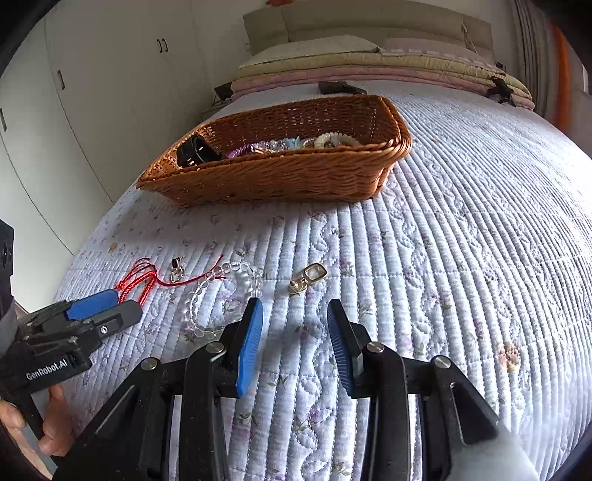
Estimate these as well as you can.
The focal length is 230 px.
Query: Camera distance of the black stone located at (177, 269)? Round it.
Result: 0.18 meters
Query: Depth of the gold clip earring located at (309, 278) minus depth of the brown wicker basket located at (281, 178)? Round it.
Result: -0.03 meters
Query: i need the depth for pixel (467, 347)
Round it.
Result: 0.10 meters
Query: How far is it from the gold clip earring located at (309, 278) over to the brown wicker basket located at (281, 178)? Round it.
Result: 0.08 meters
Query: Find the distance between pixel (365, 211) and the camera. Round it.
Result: 0.19 meters
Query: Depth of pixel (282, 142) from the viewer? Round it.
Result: 0.24 meters
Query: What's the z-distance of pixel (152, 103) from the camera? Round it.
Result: 1.01 meters
